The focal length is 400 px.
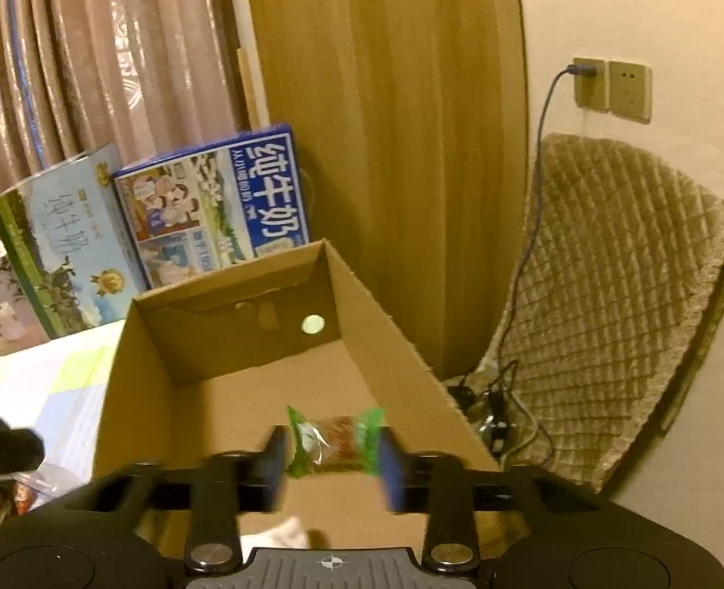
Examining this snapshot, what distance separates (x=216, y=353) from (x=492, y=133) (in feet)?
2.11

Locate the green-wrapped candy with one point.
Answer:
[335, 441]

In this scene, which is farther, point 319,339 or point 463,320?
point 463,320

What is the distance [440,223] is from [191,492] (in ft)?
2.53

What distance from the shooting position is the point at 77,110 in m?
1.10

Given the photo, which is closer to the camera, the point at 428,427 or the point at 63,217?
the point at 428,427

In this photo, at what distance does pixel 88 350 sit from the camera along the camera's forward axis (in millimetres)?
522

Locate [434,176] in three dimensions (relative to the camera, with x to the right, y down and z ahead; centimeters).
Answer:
(13.7, -22.3, 74.6)

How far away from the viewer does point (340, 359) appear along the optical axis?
0.45m

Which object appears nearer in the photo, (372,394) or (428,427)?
(428,427)

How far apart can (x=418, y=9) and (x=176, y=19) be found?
1006 millimetres

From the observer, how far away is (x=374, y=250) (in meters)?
0.79

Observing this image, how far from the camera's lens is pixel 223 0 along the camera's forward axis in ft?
3.55

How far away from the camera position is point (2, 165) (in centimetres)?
106.6

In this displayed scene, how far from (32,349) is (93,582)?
739 millimetres

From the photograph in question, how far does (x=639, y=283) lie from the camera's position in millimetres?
485

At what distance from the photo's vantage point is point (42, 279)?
50.5 cm

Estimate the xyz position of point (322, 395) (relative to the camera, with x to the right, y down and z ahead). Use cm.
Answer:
(-4.0, 10.3, 41.0)
